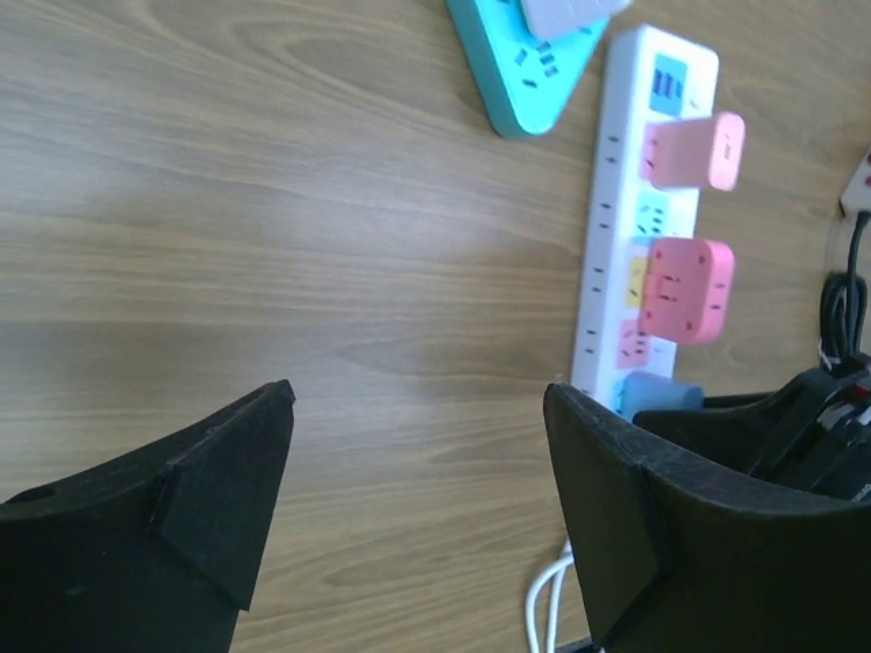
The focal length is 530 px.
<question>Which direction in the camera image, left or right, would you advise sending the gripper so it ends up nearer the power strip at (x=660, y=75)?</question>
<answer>right</answer>
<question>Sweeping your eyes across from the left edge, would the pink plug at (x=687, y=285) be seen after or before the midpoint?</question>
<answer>after</answer>
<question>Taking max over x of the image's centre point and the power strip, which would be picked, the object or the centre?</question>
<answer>the object</answer>
